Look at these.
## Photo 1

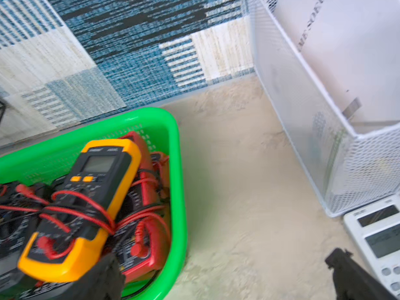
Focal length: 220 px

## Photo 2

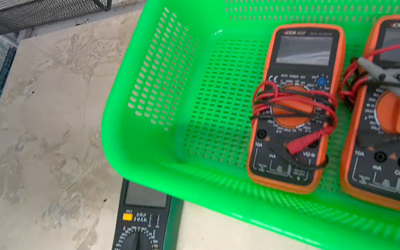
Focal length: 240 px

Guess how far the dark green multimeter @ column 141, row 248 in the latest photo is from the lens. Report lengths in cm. 28.5 centimeters
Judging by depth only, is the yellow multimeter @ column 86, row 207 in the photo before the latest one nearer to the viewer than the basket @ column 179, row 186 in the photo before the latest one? yes
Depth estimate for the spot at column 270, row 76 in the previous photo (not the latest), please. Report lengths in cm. 36.0 centimeters
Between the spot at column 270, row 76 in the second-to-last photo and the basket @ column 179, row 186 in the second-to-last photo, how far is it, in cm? 23.1 centimeters
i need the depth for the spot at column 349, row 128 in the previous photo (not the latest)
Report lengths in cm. 15.7 centimeters
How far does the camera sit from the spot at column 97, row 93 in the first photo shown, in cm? 54.8 centimeters
